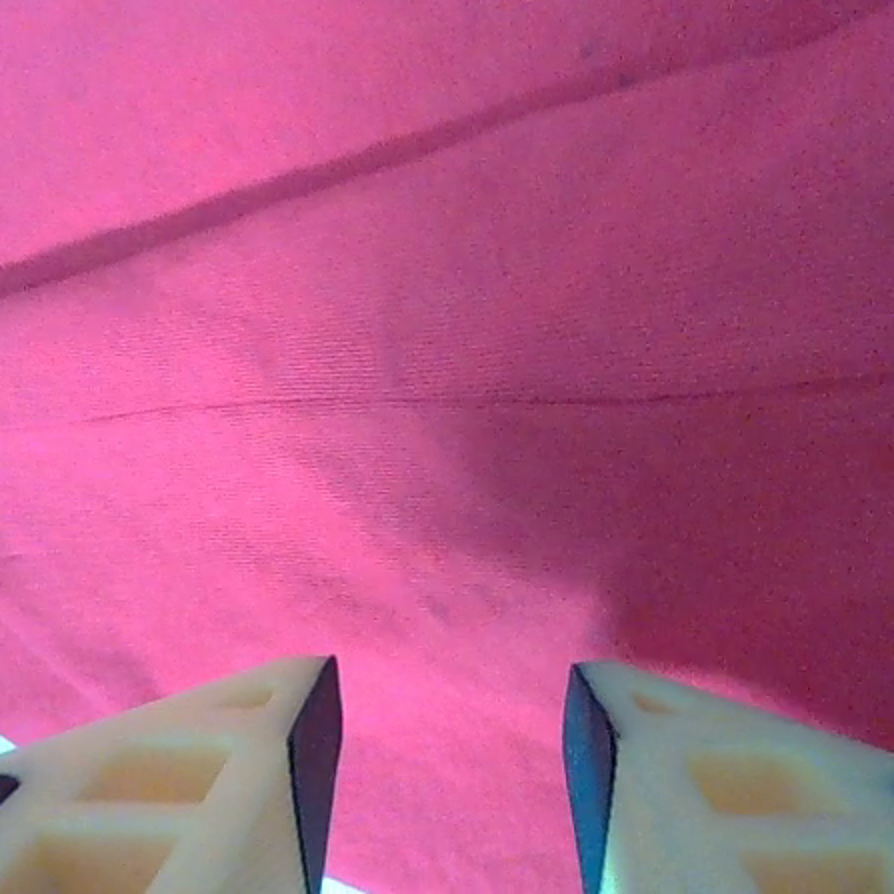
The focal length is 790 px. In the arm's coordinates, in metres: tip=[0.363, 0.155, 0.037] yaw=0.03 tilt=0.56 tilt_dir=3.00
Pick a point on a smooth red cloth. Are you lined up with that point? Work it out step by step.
Smooth red cloth: at (467, 315)
Going straight down, the gripper lands at: (527, 613)
Offset right in the image: about -0.010 m
Offset up in the image: about 0.040 m
Image right, in the arm's axes = (cos(yaw), sin(yaw)) = (cos(0.03), sin(0.03)) = (1.000, 0.030)
Image up, in the arm's axes = (-sin(yaw), cos(yaw)) = (-0.030, 1.000)
Move = offset right * image right + offset up * image up = -0.010 * (1.000, 0.030) + 0.040 * (-0.030, 1.000) = (-0.011, 0.040) m
Target = tip + move = (0.363, 0.155) + (-0.011, 0.040) = (0.352, 0.195) m
Distance to move = sqrt((-0.011)^2 + 0.040^2) = 0.041 m
Lined up (within 0.02 m)? 0.041 >= 0.02, so no
